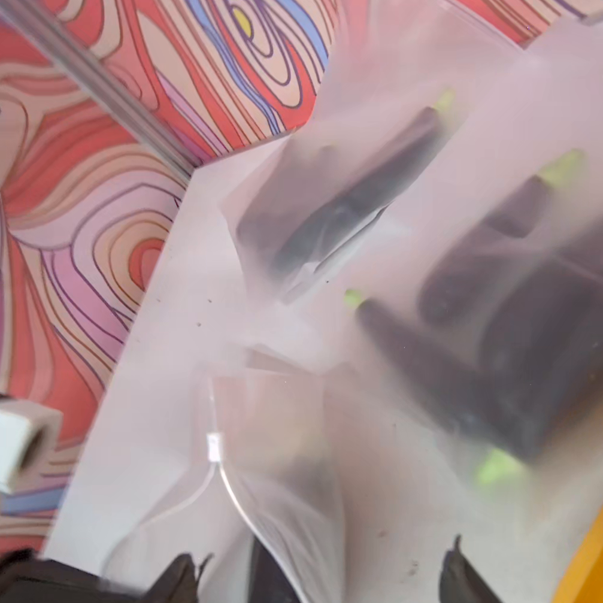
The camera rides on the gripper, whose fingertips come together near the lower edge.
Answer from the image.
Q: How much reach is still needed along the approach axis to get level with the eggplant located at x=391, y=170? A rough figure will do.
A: about 38 centimeters
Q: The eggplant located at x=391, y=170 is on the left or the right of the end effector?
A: right
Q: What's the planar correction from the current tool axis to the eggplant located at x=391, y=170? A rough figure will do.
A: 7 centimeters to the right / 5 centimeters up
